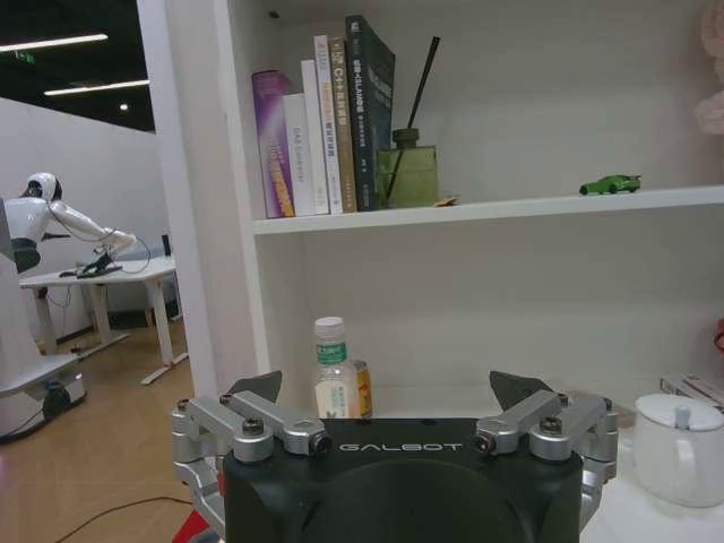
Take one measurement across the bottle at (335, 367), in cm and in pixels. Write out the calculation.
True size ≈ 4.7 cm
Edges: (319, 367), (353, 367)
Size in the image = 353 - 319 = 34 px
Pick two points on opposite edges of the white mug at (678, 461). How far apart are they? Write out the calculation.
True size ≈ 11.9 cm
Edges: (678, 396), (678, 503)
Size in the image = 503 - 396 = 107 px
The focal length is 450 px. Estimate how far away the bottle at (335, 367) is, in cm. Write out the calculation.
Distance from the camera = focal length × true size / size in the image = 450 × 4.7 / 34 = 62.2 cm
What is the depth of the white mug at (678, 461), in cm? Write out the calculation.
Distance from the camera = focal length × true size / size in the image = 450 × 11.9 / 107 = 50.0 cm
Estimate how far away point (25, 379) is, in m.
2.35
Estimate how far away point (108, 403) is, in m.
2.70
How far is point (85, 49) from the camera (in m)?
5.90
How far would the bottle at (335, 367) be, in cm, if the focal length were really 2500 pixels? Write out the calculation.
Distance from the camera = focal length × true size / size in the image = 2500 × 4.7 / 34 = 345.6 cm
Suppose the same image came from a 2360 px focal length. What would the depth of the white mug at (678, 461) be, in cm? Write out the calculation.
Distance from the camera = focal length × true size / size in the image = 2360 × 11.9 / 107 = 262.5 cm
